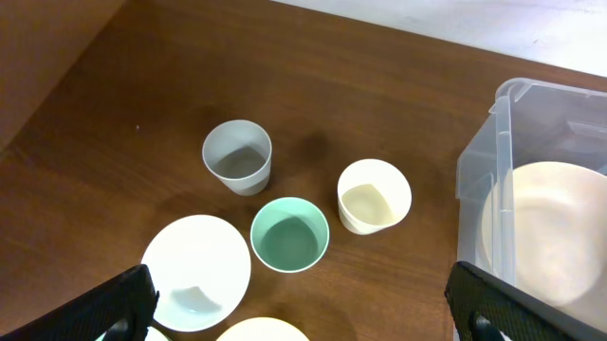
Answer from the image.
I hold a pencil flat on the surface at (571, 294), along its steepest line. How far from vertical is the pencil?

86°

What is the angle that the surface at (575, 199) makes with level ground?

56°

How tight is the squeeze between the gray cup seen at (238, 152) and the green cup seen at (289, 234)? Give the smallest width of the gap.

35 mm

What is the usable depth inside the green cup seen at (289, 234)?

76 mm

